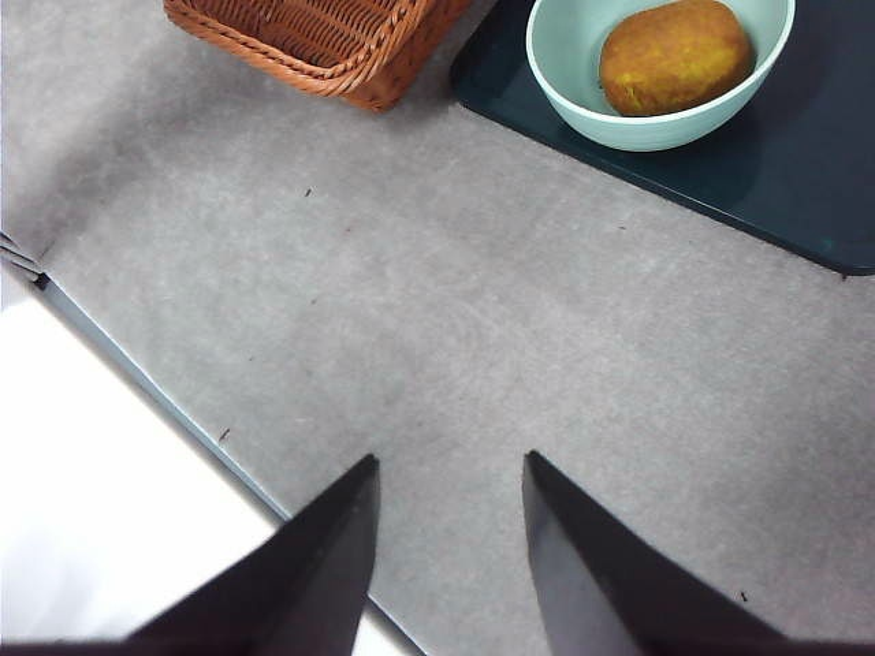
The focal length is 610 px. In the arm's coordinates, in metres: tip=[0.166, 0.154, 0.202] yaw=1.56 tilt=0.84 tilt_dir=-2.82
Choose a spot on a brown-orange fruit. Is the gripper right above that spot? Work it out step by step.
Brown-orange fruit: pixel (676, 55)
Going straight down, the gripper lands at: (581, 543)
Offset right in the image ≈ 0.068 m
Offset up in the image ≈ 0.216 m
Image right, in the arm's axes = (cos(yaw), sin(yaw)) = (cos(1.56), sin(1.56)) = (0.011, 1.000)
Image up, in the arm's axes = (-sin(yaw), cos(yaw)) = (-1.000, 0.011)
Move = offset right · image right + offset up · image up = 0.068 · (0.011, 1.000) + 0.216 · (-1.000, 0.011) = (-0.215, 0.070) m
New position = tip + move = (0.166, 0.154) + (-0.215, 0.070) = (-0.049, 0.224) m
Length of the move = √((-0.215)² + 0.070²) = 0.226 m
Lined up (within 0.02 m)? 0.226 ≥ 0.02, so no
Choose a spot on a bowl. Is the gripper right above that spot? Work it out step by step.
Bowl: pixel (566, 33)
Going straight down, the gripper lands at: (581, 543)
Offset right in the image ≈ 0.017 m, after correcting for the viewing angle (in raw pixels, the point is left of the landing spot)
Offset up in the image ≈ 0.257 m
Image right, in the arm's axes = (cos(yaw), sin(yaw)) = (cos(1.56), sin(1.56)) = (0.011, 1.000)
Image up, in the arm's axes = (-sin(yaw), cos(yaw)) = (-1.000, 0.011)
Move = offset right · image right + offset up · image up = 0.017 · (0.011, 1.000) + 0.257 · (-1.000, 0.011) = (-0.257, 0.020) m
New position = tip + move = (0.166, 0.154) + (-0.257, 0.020) = (-0.091, 0.174) m
Length of the move = √((-0.257)² + 0.020²) = 0.258 m
Lined up (within 0.02 m)? 0.258 ≥ 0.02, so no
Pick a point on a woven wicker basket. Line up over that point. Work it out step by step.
Woven wicker basket: pixel (308, 37)
Going straight down, the gripper lands at: (581, 543)
Offset right in the image ≈ -0.159 m
Offset up in the image ≈ 0.332 m
Image right, in the arm's axes = (cos(yaw), sin(yaw)) = (cos(1.56), sin(1.56)) = (0.011, 1.000)
Image up, in the arm's axes = (-sin(yaw), cos(yaw)) = (-1.000, 0.011)
Move = offset right · image right + offset up · image up = -0.159 · (0.011, 1.000) + 0.332 · (-1.000, 0.011) = (-0.334, -0.155) m
New position = tip + move = (0.166, 0.154) + (-0.334, -0.155) = (-0.168, -0.001) m
Length of the move = √((-0.334)² + (-0.155)²) = 0.368 m
Lined up to begin with (within 0.02 m)? 0.368 ≥ 0.02, so no
